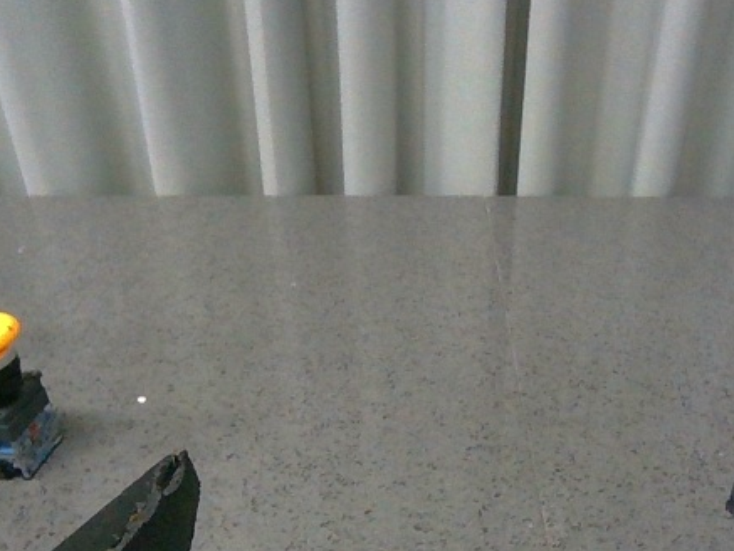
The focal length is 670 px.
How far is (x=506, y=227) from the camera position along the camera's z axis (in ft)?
1.986

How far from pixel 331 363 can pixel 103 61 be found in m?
0.462

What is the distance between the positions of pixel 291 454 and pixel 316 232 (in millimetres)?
296

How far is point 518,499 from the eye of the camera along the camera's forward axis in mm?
306

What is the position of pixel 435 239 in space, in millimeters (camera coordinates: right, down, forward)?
(60, -31, 584)

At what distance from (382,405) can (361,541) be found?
0.099 m

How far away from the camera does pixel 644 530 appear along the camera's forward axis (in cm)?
28.7

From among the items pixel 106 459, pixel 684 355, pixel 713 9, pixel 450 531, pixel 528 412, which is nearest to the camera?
pixel 450 531

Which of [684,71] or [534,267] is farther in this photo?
[684,71]

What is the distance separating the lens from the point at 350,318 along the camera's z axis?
46.5 cm

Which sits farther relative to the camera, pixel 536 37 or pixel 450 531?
pixel 536 37

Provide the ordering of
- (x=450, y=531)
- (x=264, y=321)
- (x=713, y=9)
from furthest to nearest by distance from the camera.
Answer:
(x=713, y=9), (x=264, y=321), (x=450, y=531)

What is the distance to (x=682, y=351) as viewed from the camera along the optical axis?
0.416 m

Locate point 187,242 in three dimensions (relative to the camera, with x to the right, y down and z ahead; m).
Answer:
(-0.156, -0.028, 0.591)

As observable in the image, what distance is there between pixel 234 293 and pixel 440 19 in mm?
328

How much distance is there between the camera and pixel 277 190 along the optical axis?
0.705 meters

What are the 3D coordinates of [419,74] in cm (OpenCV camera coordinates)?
(5.2, -19.7, 67.1)

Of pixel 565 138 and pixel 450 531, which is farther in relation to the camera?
pixel 565 138

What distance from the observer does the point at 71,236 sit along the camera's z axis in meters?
0.608

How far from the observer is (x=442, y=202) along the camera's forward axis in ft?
2.184

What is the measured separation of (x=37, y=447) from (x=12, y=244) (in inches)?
12.70

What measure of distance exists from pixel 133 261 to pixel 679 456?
1.411ft

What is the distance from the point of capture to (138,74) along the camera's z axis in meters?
0.655
